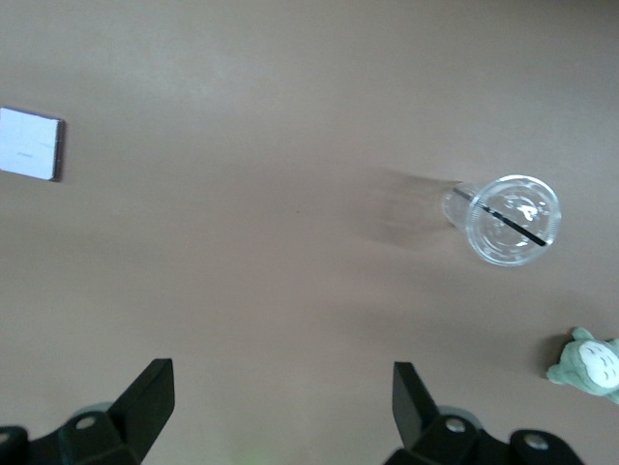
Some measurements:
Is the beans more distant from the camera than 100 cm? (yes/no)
No beans in view.
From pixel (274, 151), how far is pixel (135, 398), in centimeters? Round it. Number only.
43
